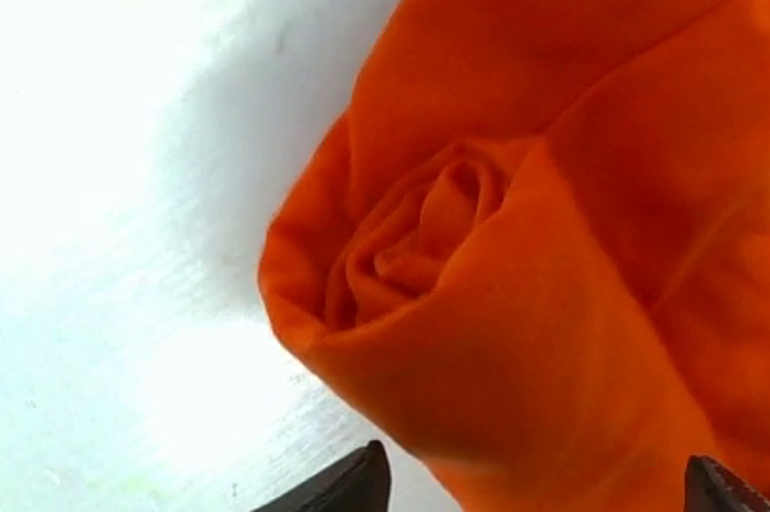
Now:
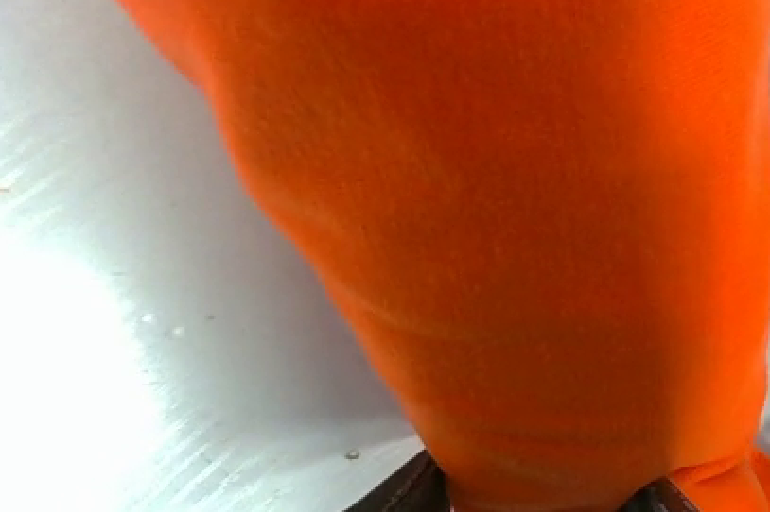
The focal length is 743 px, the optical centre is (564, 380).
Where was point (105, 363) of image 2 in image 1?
[278, 374]
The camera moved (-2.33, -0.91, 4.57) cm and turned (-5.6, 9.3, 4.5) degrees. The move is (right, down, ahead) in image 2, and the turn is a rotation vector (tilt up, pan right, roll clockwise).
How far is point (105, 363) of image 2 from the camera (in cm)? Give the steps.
In image 1: (278, 374)
Lens distortion: small
With the camera's turn undone = (278, 374) rotated by (5.6, -9.3, -4.5) degrees = (125, 327)
Shift in y = 327 - 363 = -36 px
Pixels from centre = 327 - 380 = -53 px
Depth = (focal length × move down - pixels from centre × move ahead) / shift = (743 × (-0.91) - (-53) × 4.57) / (-36) = (-676.13 - (-242.21)) / (-36) = -433.92 / (-36) = 12.1 cm
